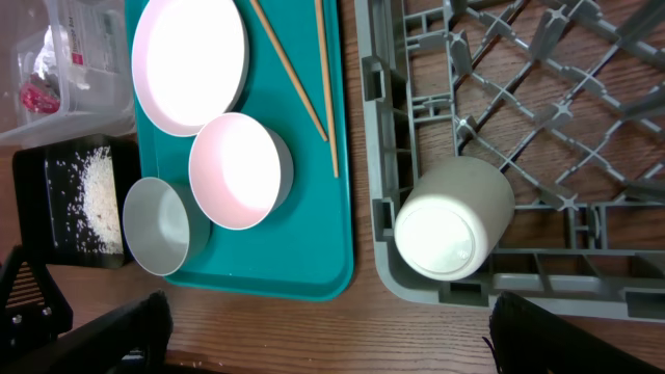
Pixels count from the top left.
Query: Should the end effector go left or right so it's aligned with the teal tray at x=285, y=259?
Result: The teal tray at x=285, y=259? left.
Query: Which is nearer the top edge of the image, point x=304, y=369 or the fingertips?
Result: The fingertips are closer to the top edge than point x=304, y=369.
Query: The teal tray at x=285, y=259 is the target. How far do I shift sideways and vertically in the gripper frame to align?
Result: It's 5.2 centimetres left and 16.4 centimetres down in the gripper's frame.
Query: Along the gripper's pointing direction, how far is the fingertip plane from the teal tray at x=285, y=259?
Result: 24.2 centimetres ahead.
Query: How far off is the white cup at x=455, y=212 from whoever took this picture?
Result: 19.4 centimetres from the camera.
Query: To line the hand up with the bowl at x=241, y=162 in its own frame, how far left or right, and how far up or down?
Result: In the gripper frame, pointing the fingers straight at the bowl at x=241, y=162 calls for a shift of 10.3 centimetres left and 6.5 centimetres down.
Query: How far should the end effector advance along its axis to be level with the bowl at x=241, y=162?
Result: Roughly 28.9 centimetres.
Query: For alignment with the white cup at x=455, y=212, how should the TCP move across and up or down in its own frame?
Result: The in-plane displacement from the gripper axis to the white cup at x=455, y=212 amounts to 7.2 centimetres right and 2.3 centimetres down.
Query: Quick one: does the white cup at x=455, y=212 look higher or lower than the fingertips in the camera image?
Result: The white cup at x=455, y=212 is higher in the camera image.
